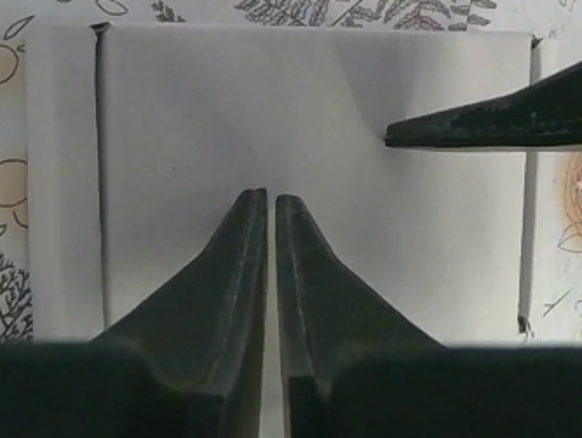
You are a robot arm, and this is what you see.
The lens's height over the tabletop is 0.157 meters.
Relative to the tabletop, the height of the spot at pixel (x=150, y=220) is 0.017 meters.
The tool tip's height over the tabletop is 0.031 meters.
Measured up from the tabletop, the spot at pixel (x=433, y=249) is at 0.025 meters.
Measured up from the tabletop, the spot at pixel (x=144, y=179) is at 0.018 meters.
